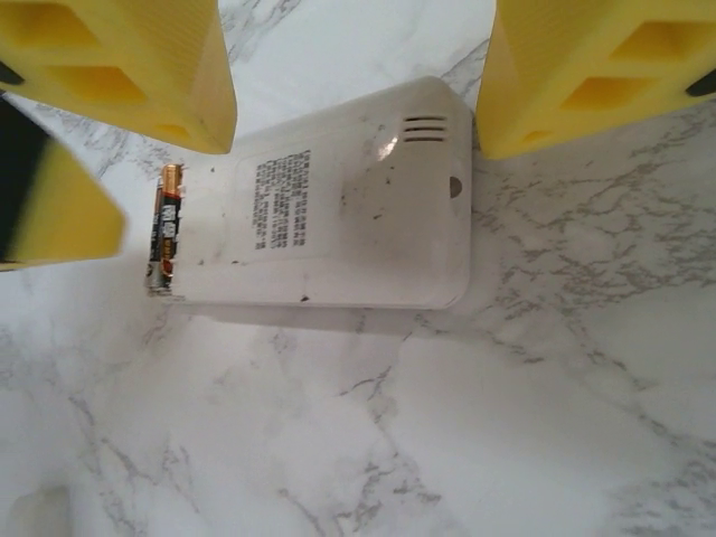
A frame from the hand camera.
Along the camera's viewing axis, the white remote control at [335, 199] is 4.2 inches out.
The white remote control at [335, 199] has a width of 1.9 inches.
